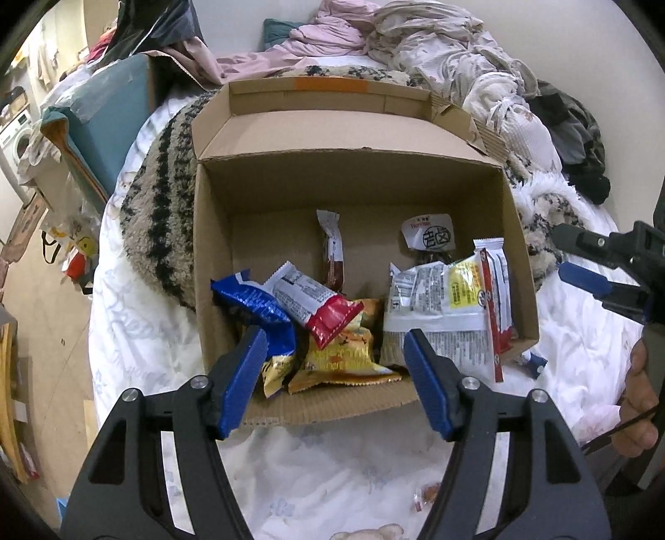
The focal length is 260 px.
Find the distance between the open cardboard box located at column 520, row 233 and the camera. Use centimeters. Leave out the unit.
20
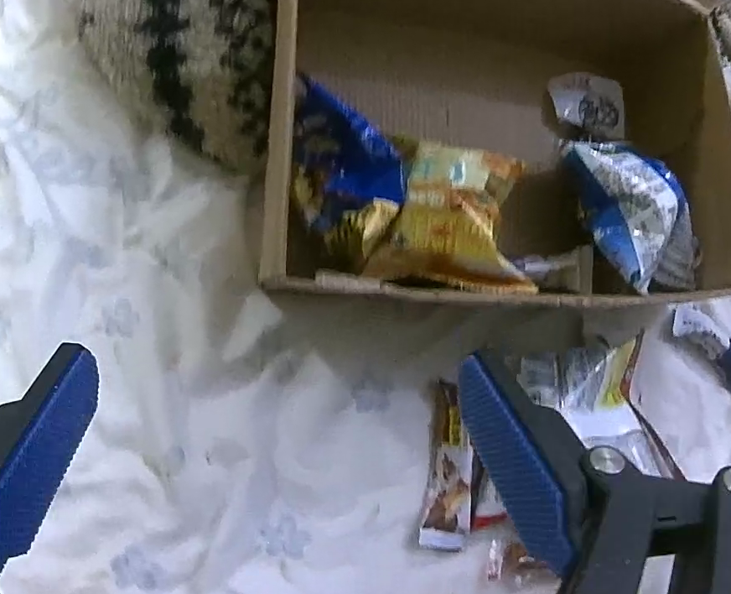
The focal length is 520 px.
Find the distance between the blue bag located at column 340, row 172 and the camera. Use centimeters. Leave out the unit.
24
